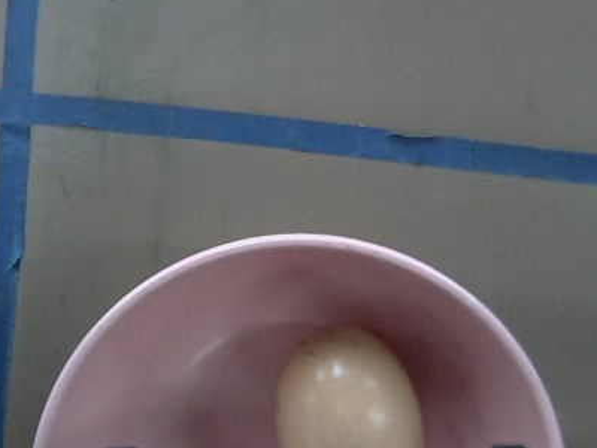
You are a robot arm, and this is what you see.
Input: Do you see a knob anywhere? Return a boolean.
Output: False
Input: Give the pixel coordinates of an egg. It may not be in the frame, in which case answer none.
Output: (351, 426)
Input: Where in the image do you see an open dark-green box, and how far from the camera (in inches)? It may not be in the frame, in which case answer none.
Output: none
